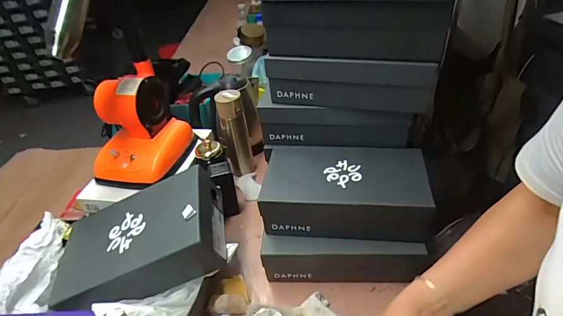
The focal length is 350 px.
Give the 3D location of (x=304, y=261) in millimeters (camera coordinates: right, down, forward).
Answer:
(43, 194, 658)

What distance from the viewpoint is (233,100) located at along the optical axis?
2.745 feet

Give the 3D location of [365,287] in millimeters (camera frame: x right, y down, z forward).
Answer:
(162, 249, 678)

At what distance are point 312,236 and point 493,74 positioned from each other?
26.22 inches

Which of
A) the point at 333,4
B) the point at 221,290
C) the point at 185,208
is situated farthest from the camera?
the point at 221,290

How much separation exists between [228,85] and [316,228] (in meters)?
0.483

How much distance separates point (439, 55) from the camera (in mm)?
555

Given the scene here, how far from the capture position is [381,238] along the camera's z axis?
0.645 metres

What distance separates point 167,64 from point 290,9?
53.4 cm

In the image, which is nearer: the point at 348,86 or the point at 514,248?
the point at 514,248

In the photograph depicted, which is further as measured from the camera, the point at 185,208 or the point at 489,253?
the point at 185,208

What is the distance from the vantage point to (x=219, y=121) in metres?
0.947

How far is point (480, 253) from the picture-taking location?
42.1cm

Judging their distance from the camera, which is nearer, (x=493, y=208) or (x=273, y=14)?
(x=493, y=208)

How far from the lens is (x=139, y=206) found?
648 millimetres

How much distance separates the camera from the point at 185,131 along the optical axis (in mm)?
914

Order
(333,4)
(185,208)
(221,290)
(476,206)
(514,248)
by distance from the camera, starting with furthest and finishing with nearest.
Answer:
(476,206), (221,290), (185,208), (333,4), (514,248)

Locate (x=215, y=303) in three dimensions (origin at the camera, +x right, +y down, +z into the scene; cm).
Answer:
(-12.2, 26.8, 65.3)

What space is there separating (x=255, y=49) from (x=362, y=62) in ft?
2.459

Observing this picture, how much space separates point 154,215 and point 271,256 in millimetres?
222

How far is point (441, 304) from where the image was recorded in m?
0.421

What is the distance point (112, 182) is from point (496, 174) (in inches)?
39.00

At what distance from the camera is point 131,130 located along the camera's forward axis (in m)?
0.804
